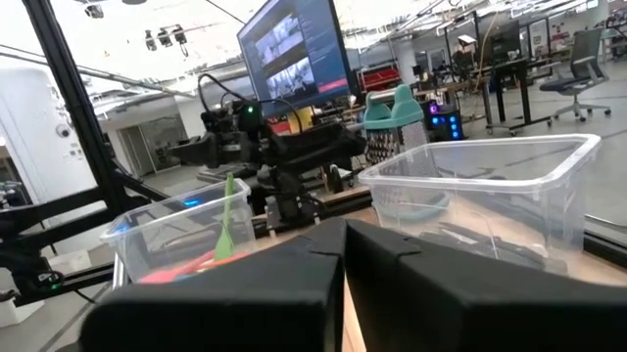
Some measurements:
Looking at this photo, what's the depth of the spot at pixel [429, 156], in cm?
approx. 56.2 centimetres
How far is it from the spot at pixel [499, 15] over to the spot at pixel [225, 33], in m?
approx. 4.011 metres
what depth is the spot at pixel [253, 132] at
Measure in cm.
approx. 69.8 centimetres
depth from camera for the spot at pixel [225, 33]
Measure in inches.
approx. 195.8 inches
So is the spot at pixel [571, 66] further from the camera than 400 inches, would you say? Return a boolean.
false
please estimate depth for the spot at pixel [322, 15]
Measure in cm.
approx. 97.8 centimetres
